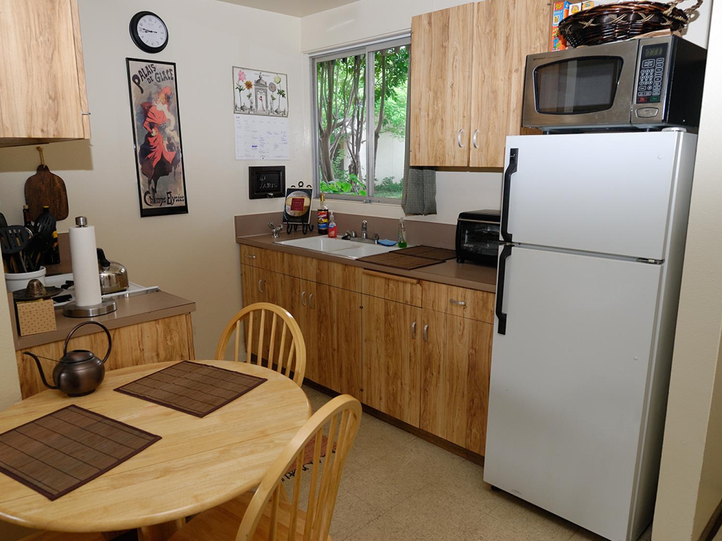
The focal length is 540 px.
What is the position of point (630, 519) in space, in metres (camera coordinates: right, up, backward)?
(1.00, -0.92, -2.04)

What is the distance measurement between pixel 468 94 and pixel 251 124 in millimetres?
1674

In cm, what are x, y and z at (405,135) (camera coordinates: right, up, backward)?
(28, 85, -342)

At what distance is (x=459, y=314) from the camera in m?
2.58

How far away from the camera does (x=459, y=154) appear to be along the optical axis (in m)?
2.75

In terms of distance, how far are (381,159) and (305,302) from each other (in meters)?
1.13

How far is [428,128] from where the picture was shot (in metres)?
2.87

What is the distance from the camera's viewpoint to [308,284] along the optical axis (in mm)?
3344

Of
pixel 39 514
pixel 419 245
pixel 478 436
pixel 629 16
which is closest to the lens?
pixel 39 514

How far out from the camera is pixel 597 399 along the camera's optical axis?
2.04m

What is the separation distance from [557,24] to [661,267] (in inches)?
44.8

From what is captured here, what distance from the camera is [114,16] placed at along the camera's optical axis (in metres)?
3.03

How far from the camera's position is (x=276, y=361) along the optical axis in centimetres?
377

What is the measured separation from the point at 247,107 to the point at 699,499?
10.7 ft

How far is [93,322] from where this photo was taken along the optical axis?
171 centimetres

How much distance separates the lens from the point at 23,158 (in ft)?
9.08

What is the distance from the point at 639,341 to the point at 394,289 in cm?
123

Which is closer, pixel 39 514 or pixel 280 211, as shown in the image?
pixel 39 514

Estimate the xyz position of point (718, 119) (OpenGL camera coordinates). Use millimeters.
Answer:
(1137, 482, -1751)

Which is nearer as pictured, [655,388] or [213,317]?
[655,388]

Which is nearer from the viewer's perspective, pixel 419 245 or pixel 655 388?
pixel 655 388

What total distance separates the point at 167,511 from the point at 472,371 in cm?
172

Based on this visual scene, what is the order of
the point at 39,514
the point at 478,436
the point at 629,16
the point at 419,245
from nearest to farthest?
the point at 39,514 < the point at 629,16 < the point at 478,436 < the point at 419,245
